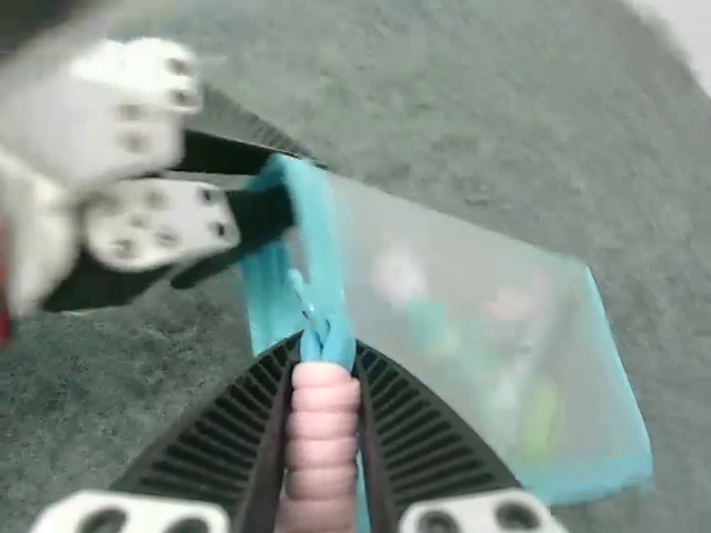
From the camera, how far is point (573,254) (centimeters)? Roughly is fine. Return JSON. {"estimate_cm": 32}
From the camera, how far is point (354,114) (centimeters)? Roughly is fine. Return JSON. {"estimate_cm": 31}
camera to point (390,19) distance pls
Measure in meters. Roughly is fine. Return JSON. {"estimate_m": 0.34}
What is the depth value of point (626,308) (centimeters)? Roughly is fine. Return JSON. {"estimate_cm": 31}
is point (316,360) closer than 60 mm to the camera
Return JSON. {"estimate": false}
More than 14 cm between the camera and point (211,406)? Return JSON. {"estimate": false}
